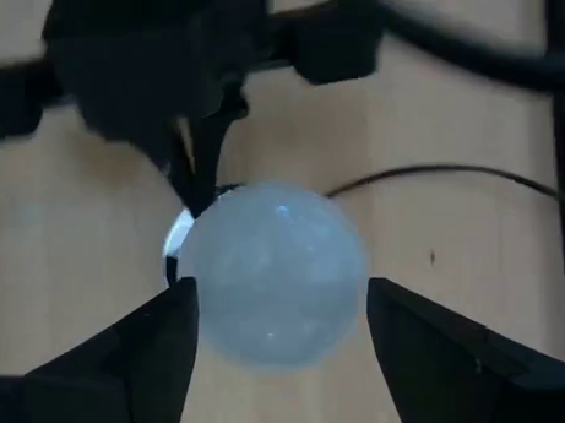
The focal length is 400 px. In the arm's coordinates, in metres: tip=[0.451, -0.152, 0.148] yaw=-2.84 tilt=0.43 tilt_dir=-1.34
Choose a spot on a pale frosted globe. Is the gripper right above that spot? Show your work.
Pale frosted globe: at (273, 258)
Where the gripper would land: (282, 290)
Gap right in the picture: about -0.002 m
Gap up in the picture: about 0.009 m
Picture right, in the arm's axes = (cos(yaw), sin(yaw)) = (cos(-2.84), sin(-2.84)) = (-0.955, -0.297)
Picture up, in the arm's axes = (-sin(yaw), cos(yaw)) = (0.297, -0.955)
Move = gap right * picture right + gap up * picture up = -0.002 * (-0.955, -0.297) + 0.009 * (0.297, -0.955) = (0.005, -0.008) m
New position = tip + move = (0.451, -0.152) + (0.005, -0.008) = (0.456, -0.160) m
Distance to move = sqrt(0.005^2 + (-0.008)^2) = 0.009 m
Lined up (within 0.02 m)? 0.009 < 0.02, so yes
